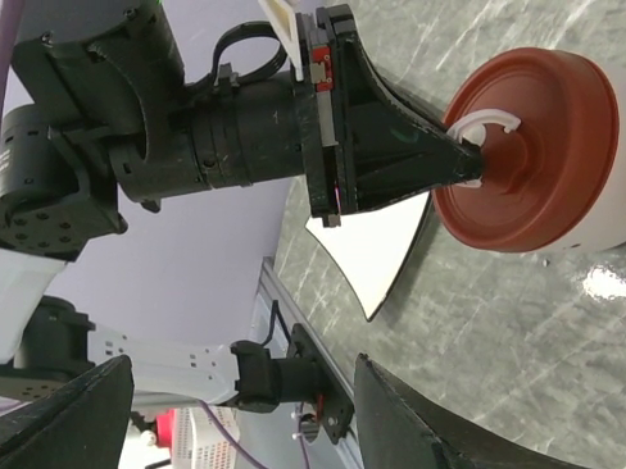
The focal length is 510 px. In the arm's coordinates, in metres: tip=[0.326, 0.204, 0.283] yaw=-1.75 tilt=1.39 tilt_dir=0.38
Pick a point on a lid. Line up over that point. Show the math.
Lid: pixel (547, 167)
Going straight down, the gripper lands: right of the picture
Offset right in the picture ≈ -0.050 m
Offset up in the picture ≈ 0.103 m
Picture right, in the arm's axes = (cos(yaw), sin(yaw)) = (cos(-1.75), sin(-1.75)) = (-0.178, -0.984)
Picture up, in the arm's axes = (-sin(yaw), cos(yaw)) = (0.984, -0.178)
Move = offset right × picture right + offset up × picture up = -0.050 × (-0.178, -0.984) + 0.103 × (0.984, -0.178) = (0.110, 0.031) m
Target = tip + move = (0.326, 0.204) + (0.110, 0.031) = (0.436, 0.235) m
Length of the move = √(0.110² + 0.031²) = 0.114 m
Already lined up (within 0.02 m)? 0.114 ≥ 0.02, so no
